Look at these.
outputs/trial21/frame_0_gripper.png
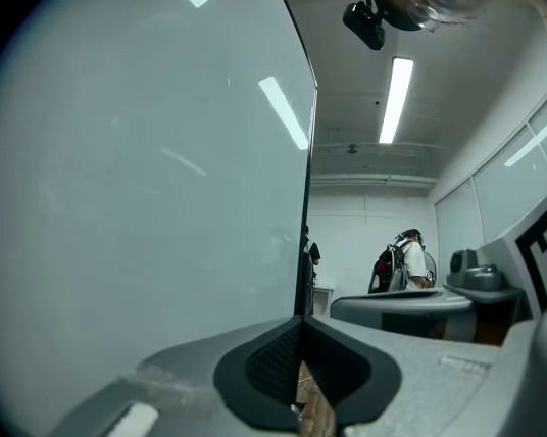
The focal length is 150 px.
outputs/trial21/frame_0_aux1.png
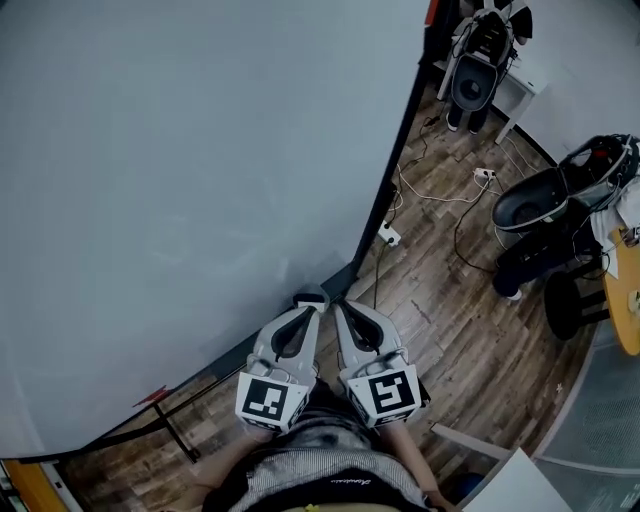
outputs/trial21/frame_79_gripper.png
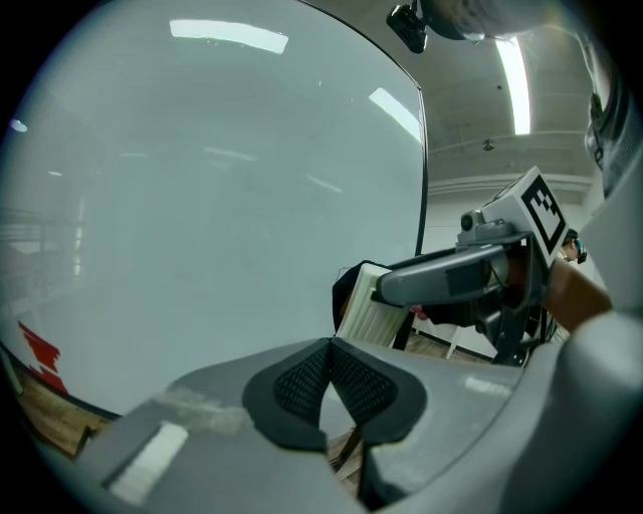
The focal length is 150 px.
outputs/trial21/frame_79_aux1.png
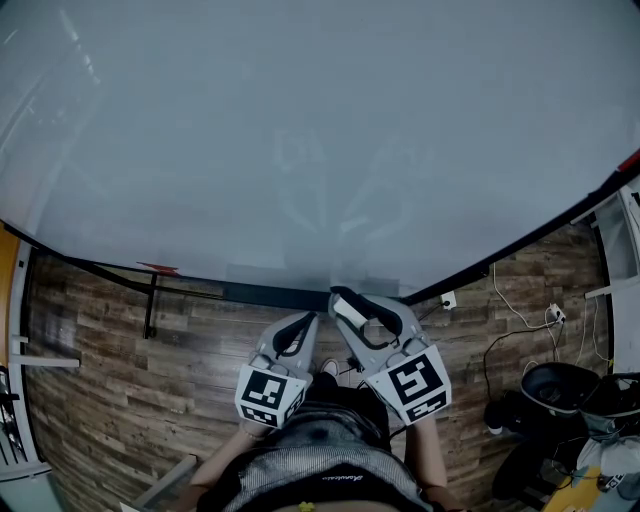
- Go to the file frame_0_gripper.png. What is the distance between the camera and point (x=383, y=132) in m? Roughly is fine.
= 1.8
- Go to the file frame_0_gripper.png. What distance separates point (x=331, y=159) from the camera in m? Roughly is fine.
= 3.0
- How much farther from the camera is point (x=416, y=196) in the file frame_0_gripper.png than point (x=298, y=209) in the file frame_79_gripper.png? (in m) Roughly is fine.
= 2.1
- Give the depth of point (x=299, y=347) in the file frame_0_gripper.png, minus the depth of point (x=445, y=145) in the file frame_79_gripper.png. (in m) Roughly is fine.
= -1.7
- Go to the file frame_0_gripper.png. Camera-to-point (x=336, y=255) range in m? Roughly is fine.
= 2.7
